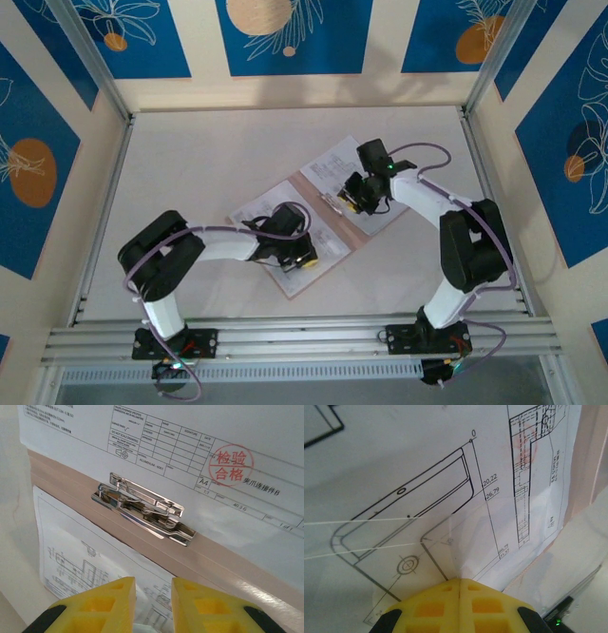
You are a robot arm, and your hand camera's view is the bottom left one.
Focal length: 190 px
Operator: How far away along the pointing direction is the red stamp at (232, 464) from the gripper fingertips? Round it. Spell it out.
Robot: two inches
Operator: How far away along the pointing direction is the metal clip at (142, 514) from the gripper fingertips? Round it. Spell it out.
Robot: three inches
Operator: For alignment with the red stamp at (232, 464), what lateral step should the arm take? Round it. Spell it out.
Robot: two inches to the right
